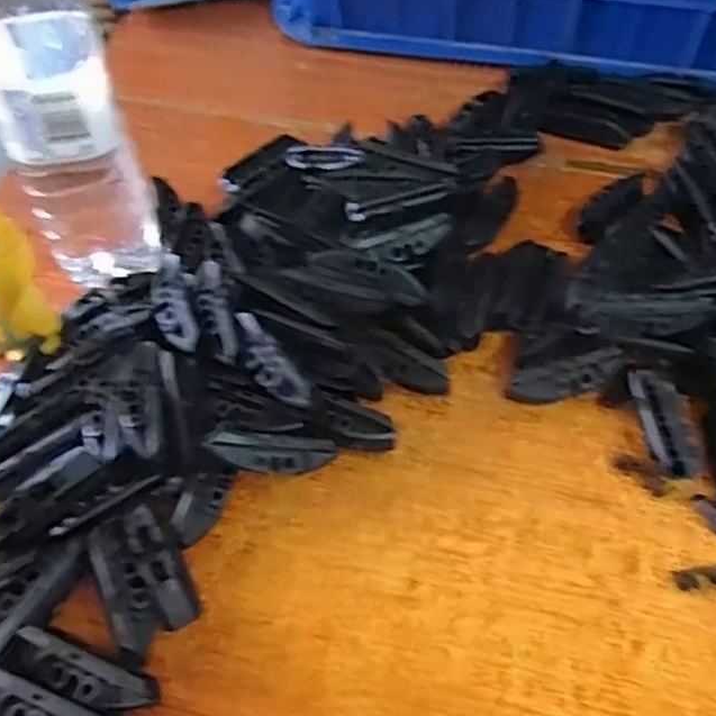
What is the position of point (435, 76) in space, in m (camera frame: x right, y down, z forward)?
(0.068, -0.244, 0.686)

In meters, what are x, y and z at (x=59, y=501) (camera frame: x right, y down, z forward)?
(-0.150, 0.073, 0.378)

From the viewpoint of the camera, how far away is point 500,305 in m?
0.469

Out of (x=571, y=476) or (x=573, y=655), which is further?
(x=571, y=476)

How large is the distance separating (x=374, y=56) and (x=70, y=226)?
13.61 inches

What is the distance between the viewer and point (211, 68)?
0.675 meters

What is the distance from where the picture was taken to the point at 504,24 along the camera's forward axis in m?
0.641

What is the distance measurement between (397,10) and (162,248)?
0.297 m

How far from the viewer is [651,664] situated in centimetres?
35.0

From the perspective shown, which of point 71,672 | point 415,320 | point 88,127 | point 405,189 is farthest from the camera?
point 405,189

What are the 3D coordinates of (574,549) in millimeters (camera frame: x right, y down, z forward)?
(113, 100, 388)

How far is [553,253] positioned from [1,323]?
0.340 metres

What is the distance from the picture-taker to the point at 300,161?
0.547 meters

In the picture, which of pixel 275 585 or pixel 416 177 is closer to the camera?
pixel 275 585

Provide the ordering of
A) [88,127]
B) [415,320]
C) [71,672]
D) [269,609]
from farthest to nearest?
1. [415,320]
2. [88,127]
3. [269,609]
4. [71,672]

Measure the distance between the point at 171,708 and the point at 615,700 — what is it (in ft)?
0.674

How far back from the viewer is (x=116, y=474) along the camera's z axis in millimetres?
391

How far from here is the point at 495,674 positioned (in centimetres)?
34.9

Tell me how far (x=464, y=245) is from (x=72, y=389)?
264 millimetres

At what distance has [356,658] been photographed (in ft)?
1.158

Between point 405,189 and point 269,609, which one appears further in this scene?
point 405,189

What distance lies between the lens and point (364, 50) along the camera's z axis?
2.267 feet

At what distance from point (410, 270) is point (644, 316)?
0.143 meters
